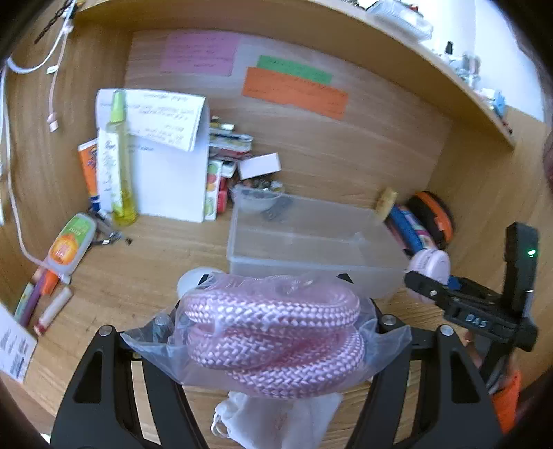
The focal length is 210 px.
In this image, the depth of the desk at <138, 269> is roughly 24.1 centimetres.
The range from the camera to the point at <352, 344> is 6.3 centimetres.
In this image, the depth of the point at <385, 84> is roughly 32.4 centimetres.
